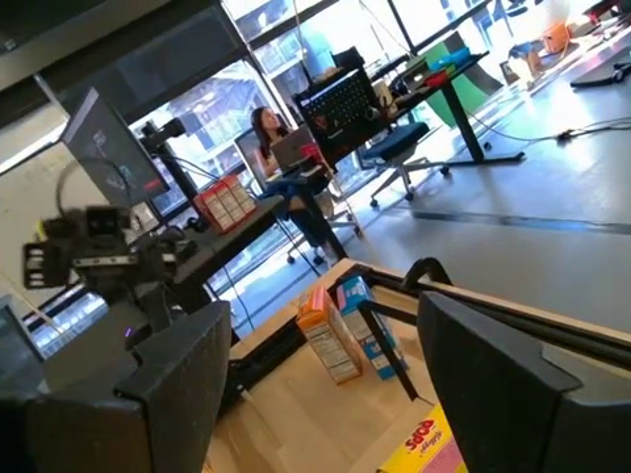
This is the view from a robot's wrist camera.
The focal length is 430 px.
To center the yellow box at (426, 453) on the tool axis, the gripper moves 7.4 centimetres right and 15.5 centimetres down.
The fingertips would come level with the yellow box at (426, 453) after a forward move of 9.7 centimetres.
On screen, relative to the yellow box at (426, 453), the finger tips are higher.
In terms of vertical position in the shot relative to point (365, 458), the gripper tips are further up.
